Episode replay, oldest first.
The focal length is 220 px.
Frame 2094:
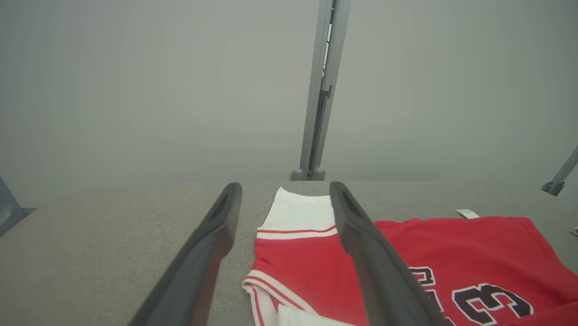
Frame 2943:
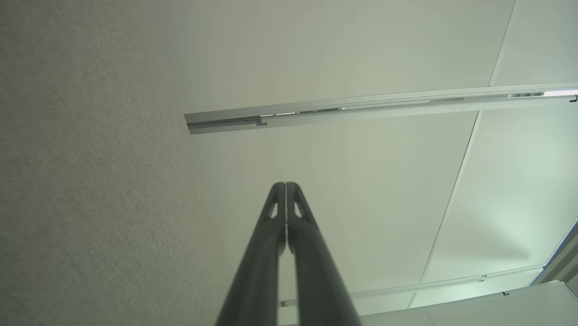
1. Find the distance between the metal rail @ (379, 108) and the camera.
Roughly 754 mm from the viewpoint.
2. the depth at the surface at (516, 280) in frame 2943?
About 1381 mm.
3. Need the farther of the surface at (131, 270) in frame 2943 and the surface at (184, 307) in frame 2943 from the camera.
The surface at (184, 307) in frame 2943.
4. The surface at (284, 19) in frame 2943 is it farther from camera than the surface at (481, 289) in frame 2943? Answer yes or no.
No
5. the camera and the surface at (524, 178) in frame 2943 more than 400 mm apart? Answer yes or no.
Yes
